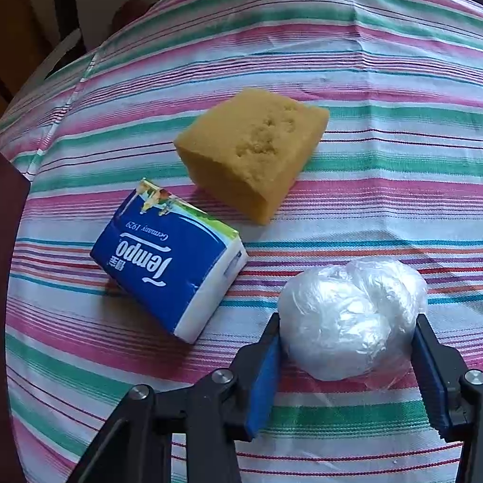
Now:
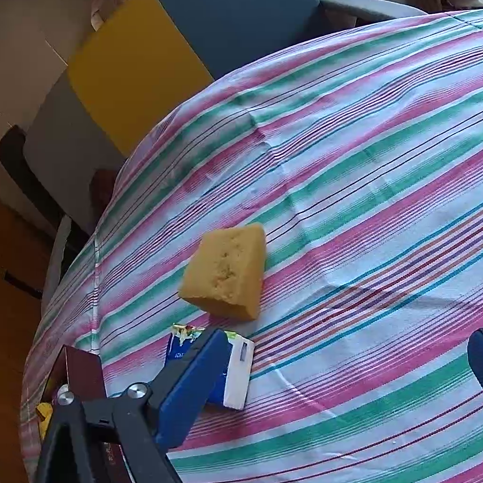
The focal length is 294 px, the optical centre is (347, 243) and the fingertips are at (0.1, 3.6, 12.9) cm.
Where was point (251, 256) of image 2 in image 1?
[304, 143]
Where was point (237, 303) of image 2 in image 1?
[260, 192]
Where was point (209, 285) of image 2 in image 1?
[230, 150]
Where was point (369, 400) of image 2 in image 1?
[385, 401]
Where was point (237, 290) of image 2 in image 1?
[271, 175]
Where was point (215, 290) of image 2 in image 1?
[237, 159]
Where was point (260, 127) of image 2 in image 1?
[358, 26]
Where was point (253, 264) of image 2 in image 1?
[300, 154]
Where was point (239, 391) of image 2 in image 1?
[199, 316]
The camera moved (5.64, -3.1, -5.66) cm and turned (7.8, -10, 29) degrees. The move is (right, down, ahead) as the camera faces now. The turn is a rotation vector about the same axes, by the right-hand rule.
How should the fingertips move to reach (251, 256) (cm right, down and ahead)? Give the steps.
Match in image 1: (304, 143)
Lens distortion: small
Corrected for the turn = (304, 143) rotated by (-7.8, 10, -29) degrees = (323, 205)
Parallax in x = 323 - 251 = 72 px
Pixels from centre = 323 - 347 = -24 px
Depth = (focal length * move right - pixels from centre * move ahead) / parallax = (294 * 5.64 - (-24) * (-5.66)) / 72 = (1658.16 - 135.84) / 72 = 1522.32 / 72 = 21.1 cm
Right of the camera: about -7.2 cm
Down from the camera: about 1.0 cm
From the fingertips = (right, down, depth) - fingertips = (-7.2, 1.0, 21.1) - (0.1, 3.6, 12.9) = (-7.3, -2.6, 8.2) cm
Would the fingertips close on that exact spot? no
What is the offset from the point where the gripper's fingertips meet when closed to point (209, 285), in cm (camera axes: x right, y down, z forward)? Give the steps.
Match in image 1: (230, 150)
Lens distortion: too large to triangulate
Estimated depth: about 19.3 cm
Right of the camera: about -10.0 cm
Down from the camera: about 3.1 cm
From the fingertips = (right, down, depth) - fingertips = (-10.0, 3.1, 19.3) - (0.1, 3.6, 12.9) = (-10.1, -0.5, 6.4) cm
Would the fingertips close on that exact spot? no
